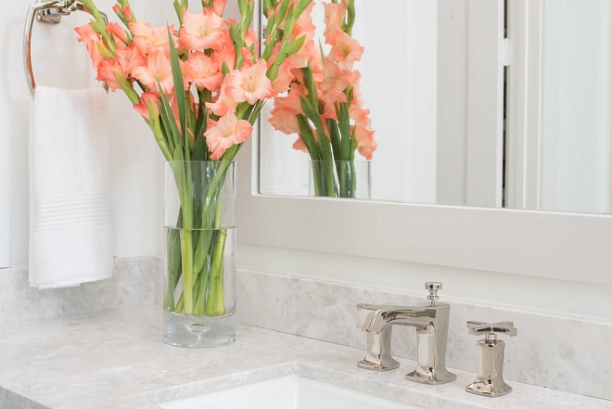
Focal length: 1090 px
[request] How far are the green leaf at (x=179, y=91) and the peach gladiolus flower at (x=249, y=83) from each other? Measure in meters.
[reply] ~0.12 m
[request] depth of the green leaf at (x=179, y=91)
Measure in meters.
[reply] ~1.81 m
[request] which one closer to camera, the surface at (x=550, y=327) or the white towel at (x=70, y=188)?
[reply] the surface at (x=550, y=327)
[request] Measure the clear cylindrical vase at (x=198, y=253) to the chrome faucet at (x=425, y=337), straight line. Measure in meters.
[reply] ~0.42 m
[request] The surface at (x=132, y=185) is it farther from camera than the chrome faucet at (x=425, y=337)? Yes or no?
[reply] yes
